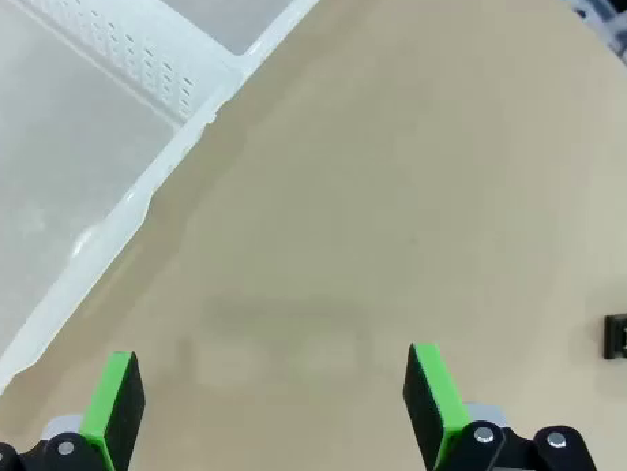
How far does the camera sit from the light brown table at (x=402, y=195)? Use centimetres. A rough figure will do. Just the number.
29
How far is point (x=282, y=287) from me, looking through this camera? Use centimetres. A rough figure will do. Just the number.
27
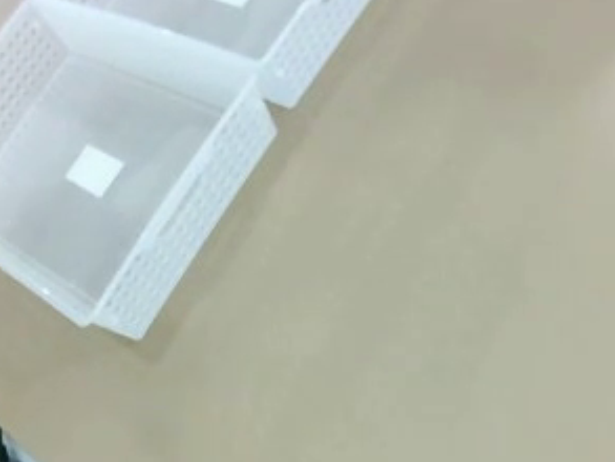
How far does the camera sit from the baskets at (x=156, y=68)? Use centimetres. A rough figure will do. Just the number.
63
How far is point (x=64, y=429) from me, looking through this camera? Use centimetres. A rough figure will do. Just the number.
54
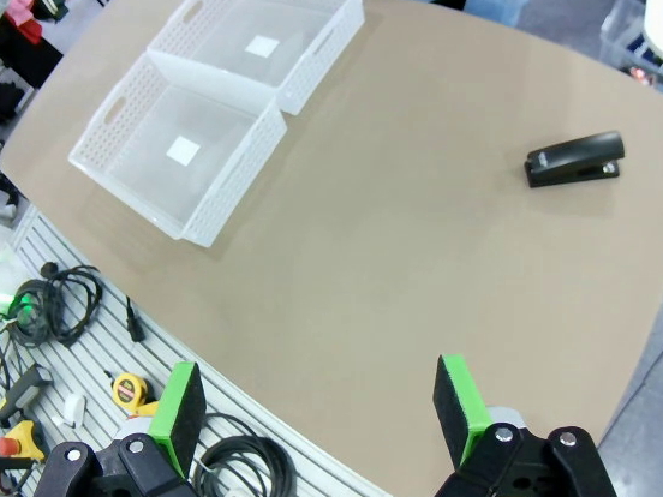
How far does the camera sit from point (x=593, y=49)? Use centimetres. A rough figure will do. Just the number.
145
How far is the stapler at (x=578, y=161) from me, looking through this camera? Use centimetres. A rough figure will do. Just the number.
41
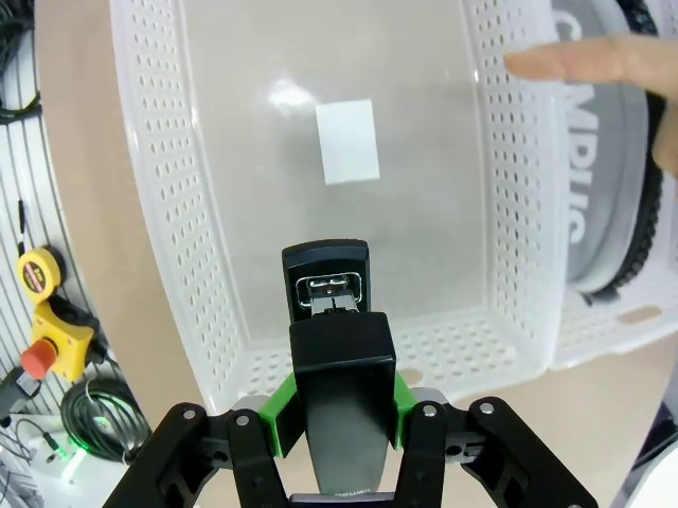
How far does the camera sit from the red button at (x=34, y=359)? Use centimetres. A rough figure will do. Just the number.
32
How far is the yellow tape measure at (x=39, y=273) from me, looking through this camera? Use centimetres. A rough figure will do. Just the number.
35
